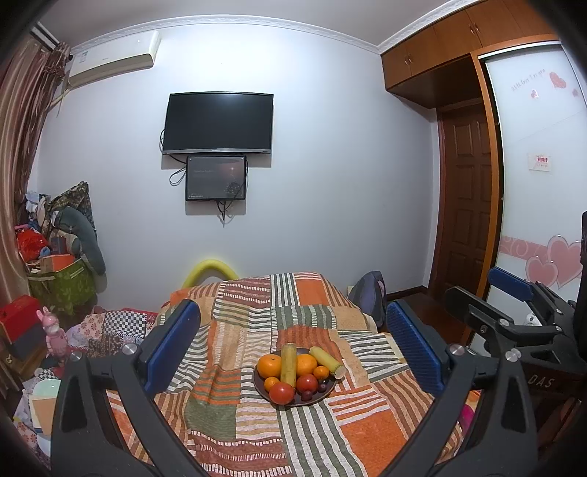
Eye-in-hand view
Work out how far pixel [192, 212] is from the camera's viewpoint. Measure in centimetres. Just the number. 140.2
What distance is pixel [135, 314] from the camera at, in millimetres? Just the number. 796
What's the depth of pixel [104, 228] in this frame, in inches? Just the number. 47.1
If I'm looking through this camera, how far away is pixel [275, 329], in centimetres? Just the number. 66.7
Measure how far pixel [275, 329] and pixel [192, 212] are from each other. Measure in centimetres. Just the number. 106.6
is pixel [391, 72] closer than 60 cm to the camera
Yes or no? no
